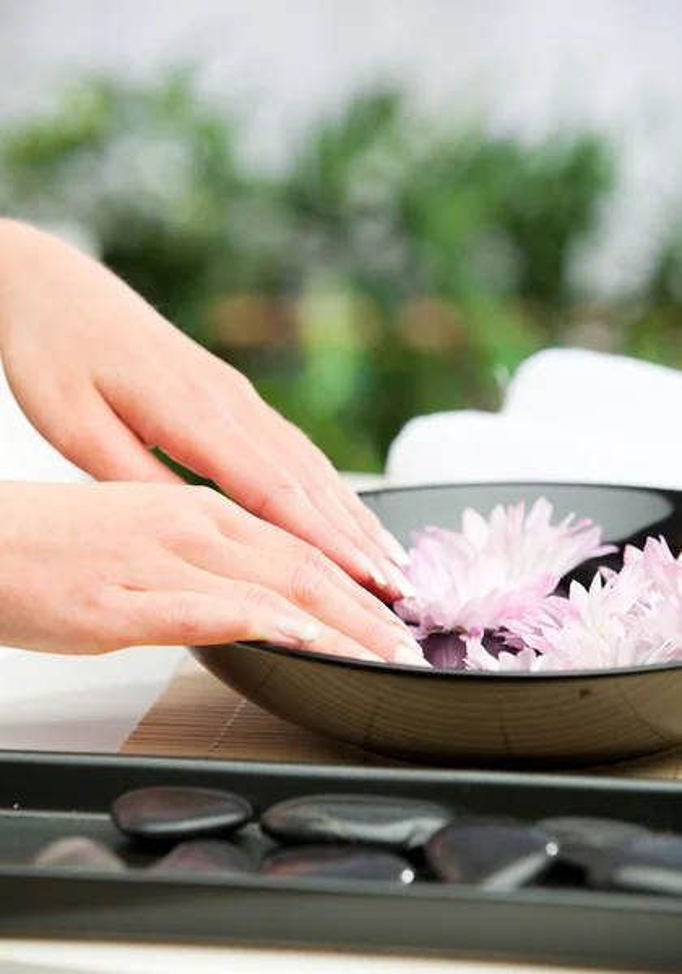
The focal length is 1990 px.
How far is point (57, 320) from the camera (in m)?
0.907
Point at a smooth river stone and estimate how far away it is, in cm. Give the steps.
Location: (356, 820)
Edges: (260, 820), (452, 820)
Span in pixels = 452 - 260 = 192 px
Real span ~ 6.1 cm
Distance = focal length * real span / span in pixels = 1990 * 6.1 / 192 = 63.2 cm
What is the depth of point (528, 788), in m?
0.648
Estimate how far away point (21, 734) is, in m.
0.788
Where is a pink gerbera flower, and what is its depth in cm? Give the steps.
Location: (492, 567)
Edges: (397, 607), (596, 526)
Span in pixels = sqrt((596 - 397)**2 + (607 - 526)**2) = 215 px
Real span ~ 9.1 cm
Distance = focal length * real span / span in pixels = 1990 * 9.1 / 215 = 84.2 cm
